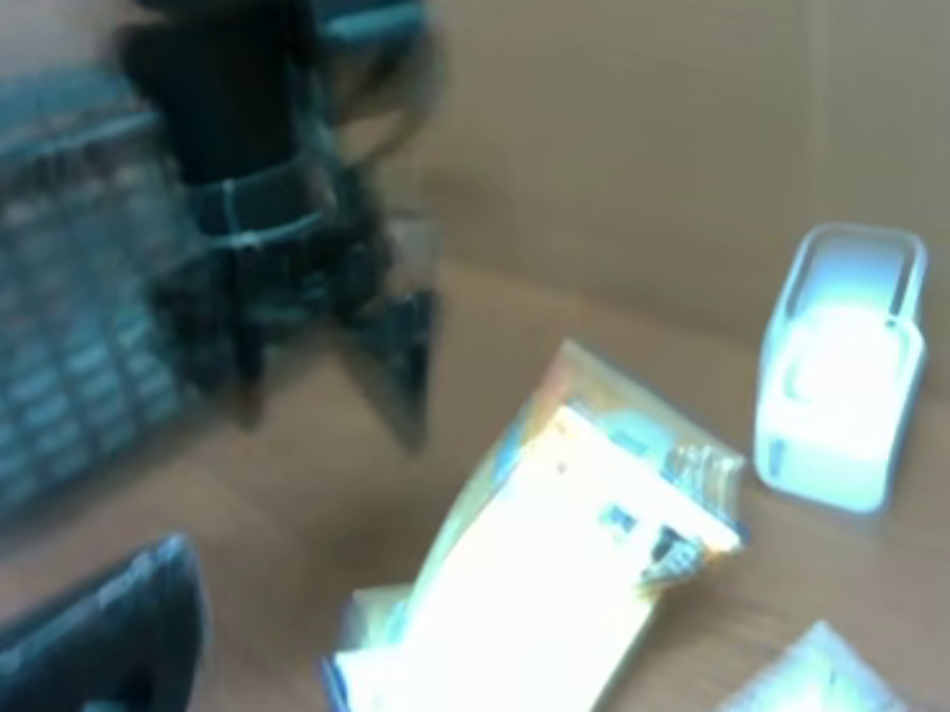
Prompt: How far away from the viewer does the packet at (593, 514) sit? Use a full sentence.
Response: The camera depth at the packet at (593, 514) is 44.8 centimetres.

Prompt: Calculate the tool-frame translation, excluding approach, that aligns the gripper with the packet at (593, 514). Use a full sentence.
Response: The alignment correction needed for the packet at (593, 514) in gripper coordinates is 0.6 centimetres left and 22.9 centimetres down.

